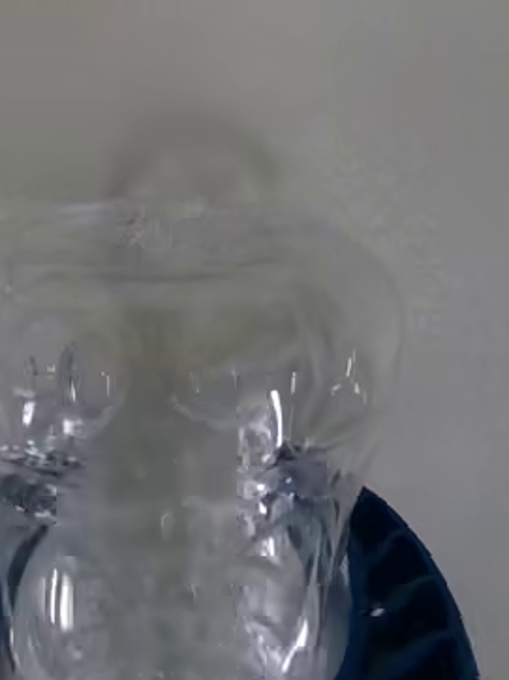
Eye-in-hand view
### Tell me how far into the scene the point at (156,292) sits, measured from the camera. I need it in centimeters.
approximately 13.7 centimetres

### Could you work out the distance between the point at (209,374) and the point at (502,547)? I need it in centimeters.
approximately 7.1 centimetres

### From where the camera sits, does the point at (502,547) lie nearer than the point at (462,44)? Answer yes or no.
no

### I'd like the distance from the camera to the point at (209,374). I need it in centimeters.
approximately 14.0 centimetres

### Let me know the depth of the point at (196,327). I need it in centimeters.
approximately 13.9 centimetres

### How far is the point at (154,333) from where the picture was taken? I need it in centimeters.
approximately 13.8 centimetres

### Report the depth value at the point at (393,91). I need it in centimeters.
approximately 13.0 centimetres

